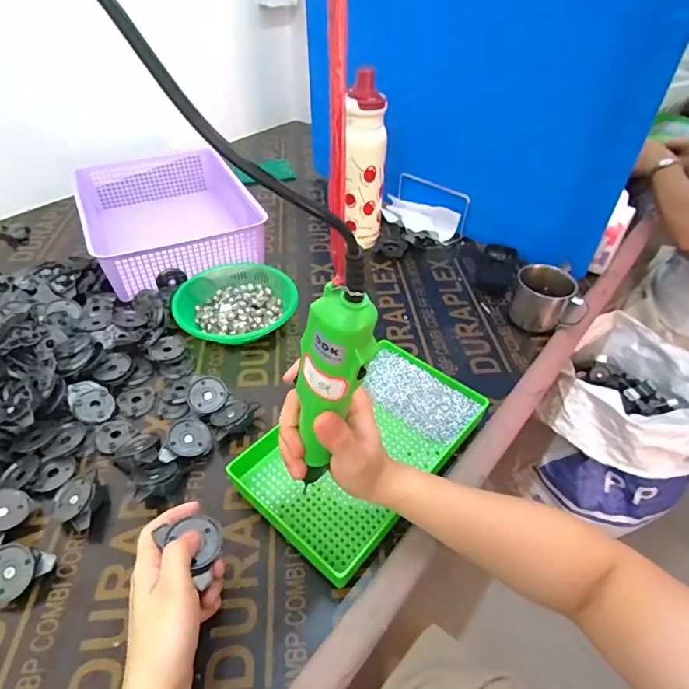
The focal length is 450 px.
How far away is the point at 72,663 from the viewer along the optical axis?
34.1 cm

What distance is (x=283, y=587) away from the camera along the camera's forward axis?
15.08 inches

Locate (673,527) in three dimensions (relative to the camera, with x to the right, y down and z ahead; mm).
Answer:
(871, 485, 1185)

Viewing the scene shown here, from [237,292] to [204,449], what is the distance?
264 millimetres

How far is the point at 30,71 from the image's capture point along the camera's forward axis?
0.933 metres

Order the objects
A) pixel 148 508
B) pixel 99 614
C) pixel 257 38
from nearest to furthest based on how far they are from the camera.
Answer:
pixel 99 614
pixel 148 508
pixel 257 38

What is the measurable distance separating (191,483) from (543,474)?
0.715m

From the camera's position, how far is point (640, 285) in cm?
109.4

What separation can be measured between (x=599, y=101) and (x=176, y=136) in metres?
0.896

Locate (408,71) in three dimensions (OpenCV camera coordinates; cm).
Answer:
(11.2, -47.6, 78.3)

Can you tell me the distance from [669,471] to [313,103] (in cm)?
95.0

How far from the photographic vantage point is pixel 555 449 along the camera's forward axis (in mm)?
864

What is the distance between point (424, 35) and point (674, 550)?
4.564ft

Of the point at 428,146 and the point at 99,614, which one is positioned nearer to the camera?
the point at 99,614

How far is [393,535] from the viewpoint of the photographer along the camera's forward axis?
413 millimetres

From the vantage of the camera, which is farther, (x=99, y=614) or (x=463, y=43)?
(x=463, y=43)

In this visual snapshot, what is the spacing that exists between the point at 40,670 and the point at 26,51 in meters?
1.103

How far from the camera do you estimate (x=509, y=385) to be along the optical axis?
554 mm

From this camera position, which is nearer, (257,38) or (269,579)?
(269,579)

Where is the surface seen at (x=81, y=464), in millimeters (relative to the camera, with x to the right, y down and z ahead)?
(-272, 124, 463)

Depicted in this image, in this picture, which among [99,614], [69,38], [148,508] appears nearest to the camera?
[99,614]

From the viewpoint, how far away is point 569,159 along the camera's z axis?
0.623m

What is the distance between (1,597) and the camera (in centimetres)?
36.2
